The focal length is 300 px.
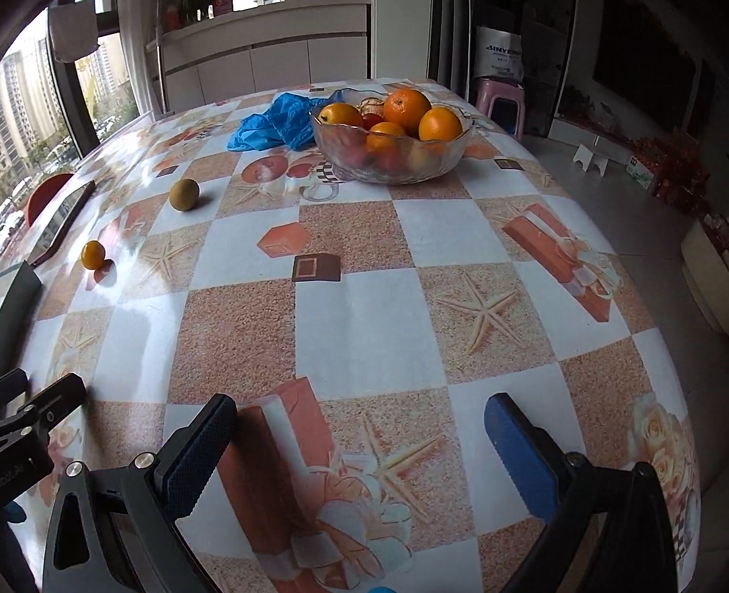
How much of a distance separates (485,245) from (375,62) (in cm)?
142.1

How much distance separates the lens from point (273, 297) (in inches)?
5.68

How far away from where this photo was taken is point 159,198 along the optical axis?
0.706ft

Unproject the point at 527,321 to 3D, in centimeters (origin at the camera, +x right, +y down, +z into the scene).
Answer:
(8.5, 1.2, 13.6)

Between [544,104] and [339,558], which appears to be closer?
[339,558]

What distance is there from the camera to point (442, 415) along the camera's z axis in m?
0.110

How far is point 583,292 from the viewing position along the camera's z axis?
14.5cm

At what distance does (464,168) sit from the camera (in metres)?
0.229

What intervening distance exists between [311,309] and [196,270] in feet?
0.266

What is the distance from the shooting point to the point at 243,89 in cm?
114.7

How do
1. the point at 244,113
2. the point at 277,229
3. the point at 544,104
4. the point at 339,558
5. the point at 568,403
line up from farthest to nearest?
the point at 544,104, the point at 244,113, the point at 277,229, the point at 568,403, the point at 339,558

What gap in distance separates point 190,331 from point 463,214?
7.19 inches

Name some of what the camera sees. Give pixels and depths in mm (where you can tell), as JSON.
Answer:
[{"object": "pink stool", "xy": [503, 98], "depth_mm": 1185}, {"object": "glass bowl", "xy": [390, 159]}, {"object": "brownish fruit", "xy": [183, 194], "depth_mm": 184}, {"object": "yellow-orange fruit", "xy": [92, 253]}]

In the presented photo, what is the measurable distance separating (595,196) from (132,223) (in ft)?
6.871

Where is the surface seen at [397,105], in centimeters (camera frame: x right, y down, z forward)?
(2.7, -15.0, 19.5)

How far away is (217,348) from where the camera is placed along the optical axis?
0.413 ft

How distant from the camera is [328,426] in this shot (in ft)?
0.350

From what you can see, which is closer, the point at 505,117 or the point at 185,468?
the point at 185,468
